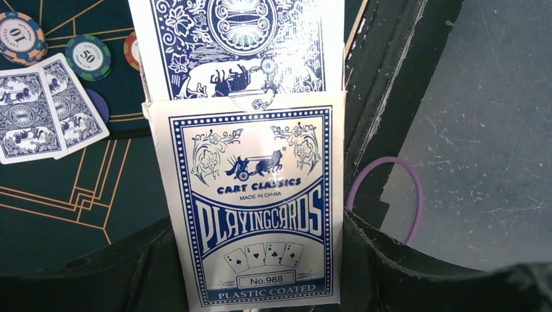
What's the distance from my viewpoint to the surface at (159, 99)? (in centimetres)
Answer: Roughly 8.8 centimetres.
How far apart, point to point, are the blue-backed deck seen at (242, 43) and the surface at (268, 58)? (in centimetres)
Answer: Around 0.9 centimetres, point to point.
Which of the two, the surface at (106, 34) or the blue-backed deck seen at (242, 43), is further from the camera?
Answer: The surface at (106, 34) is deeper.
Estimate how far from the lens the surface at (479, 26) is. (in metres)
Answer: The camera is 0.351 metres from the surface at (479, 26).
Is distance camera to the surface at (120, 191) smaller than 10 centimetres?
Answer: no
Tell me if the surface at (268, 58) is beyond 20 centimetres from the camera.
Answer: no
